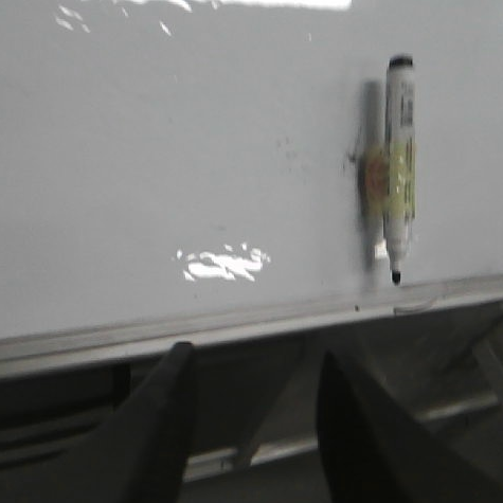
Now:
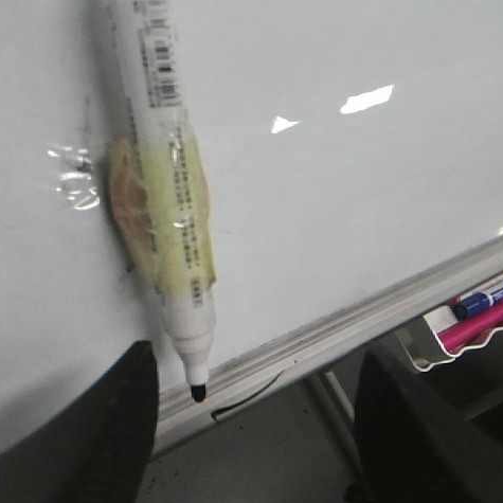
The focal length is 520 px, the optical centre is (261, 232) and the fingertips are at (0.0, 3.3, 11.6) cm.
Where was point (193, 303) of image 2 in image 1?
[404, 222]
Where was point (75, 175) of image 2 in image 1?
[349, 162]
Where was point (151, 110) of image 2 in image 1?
[400, 128]
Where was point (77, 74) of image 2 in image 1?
[359, 115]
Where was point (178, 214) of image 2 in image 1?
[404, 177]
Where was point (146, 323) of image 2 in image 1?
[365, 246]
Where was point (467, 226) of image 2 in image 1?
out of view
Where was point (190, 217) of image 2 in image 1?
[409, 180]
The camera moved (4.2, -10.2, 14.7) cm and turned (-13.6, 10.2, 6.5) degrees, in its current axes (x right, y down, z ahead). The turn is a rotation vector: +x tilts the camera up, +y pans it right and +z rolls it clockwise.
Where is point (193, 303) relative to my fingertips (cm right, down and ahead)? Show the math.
Same point in image 1: (404, 222)
Lens distortion: small
Without the rotation = (404, 222) rotated by (13.6, -10.2, -6.5) degrees = (302, 87)
Shift in y = 87 - 303 = -216 px
Pixels from centre = 87 - 232 = -145 px
Depth = (focal length × move down - pixels from centre × move ahead) / shift = (520 × (-10.2) - (-145) × 14.7) / (-216) = (-5304 - (-2131.5)) / (-216) = -3172.5 / (-216) = 14.7 cm
Right of the camera = (x - centre x) × depth / focal length = (193 - 261) × 14.7 / 520 = -1.9 cm
Down from the camera = (y - centre y) × depth / focal length = (303 - 232) × 14.7 / 520 = 2.0 cm
Offset = (right, down, depth) - fingertips = (-1.9, 2.0, 14.7) - (0.0, 3.3, 11.6) = (-1.9, -1.3, 3.1) cm
Is that point where the fingertips would close? no
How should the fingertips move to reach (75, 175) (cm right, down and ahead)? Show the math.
Same point in image 1: (349, 162)
Lens distortion: small
Without the rotation = (349, 162) rotated by (13.6, -10.2, -6.5) degrees = (242, 27)
Shift in x = 242 - 75 = 167 px
Pixels from centre = 242 - 261 = -19 px
Depth = (focal length × move right - pixels from centre × move ahead) / shift = (520 × 4.2 - (-19) × 14.7) / 167 = (2184 - (-279.3)) / 167 = 2463.3 / 167 = 14.8 cm
Right of the camera = (x - centre x) × depth / focal length = (75 - 261) × 14.8 / 520 = -5.3 cm
Down from the camera = (y - centre y) × depth / focal length = (175 - 232) × 14.8 / 520 = -1.6 cm
Offset = (right, down, depth) - fingertips = (-5.3, -1.6, 14.8) - (0.0, 3.3, 11.6) = (-5.3, -4.9, 3.2) cm
Is that point where the fingertips would close? no
